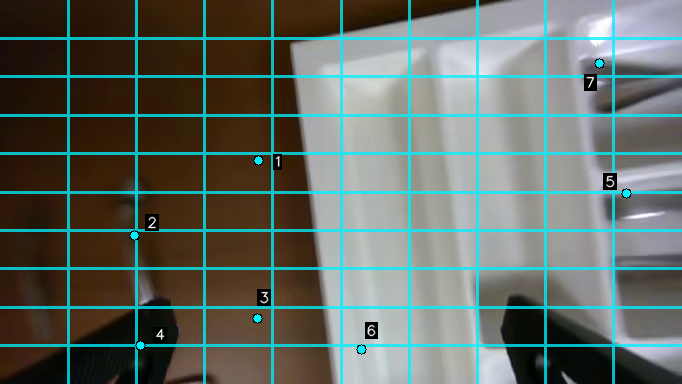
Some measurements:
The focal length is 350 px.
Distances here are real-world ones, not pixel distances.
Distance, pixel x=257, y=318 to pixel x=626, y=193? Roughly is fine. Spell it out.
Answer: thirty centimetres
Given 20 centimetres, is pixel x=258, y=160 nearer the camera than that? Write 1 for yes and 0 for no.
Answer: 0
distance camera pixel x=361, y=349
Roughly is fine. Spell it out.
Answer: twenty-four centimetres
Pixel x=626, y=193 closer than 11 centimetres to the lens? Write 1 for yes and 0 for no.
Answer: 0
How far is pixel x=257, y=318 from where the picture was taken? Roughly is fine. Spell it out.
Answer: twenty-nine centimetres
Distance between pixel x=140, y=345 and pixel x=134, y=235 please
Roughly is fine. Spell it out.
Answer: twenty-seven centimetres
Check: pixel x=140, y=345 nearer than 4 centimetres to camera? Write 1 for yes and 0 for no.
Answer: 0
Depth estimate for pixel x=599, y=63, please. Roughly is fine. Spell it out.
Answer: twenty-five centimetres
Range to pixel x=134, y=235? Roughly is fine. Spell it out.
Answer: thirty-one centimetres
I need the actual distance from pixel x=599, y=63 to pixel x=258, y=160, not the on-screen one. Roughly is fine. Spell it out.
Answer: twenty-seven centimetres
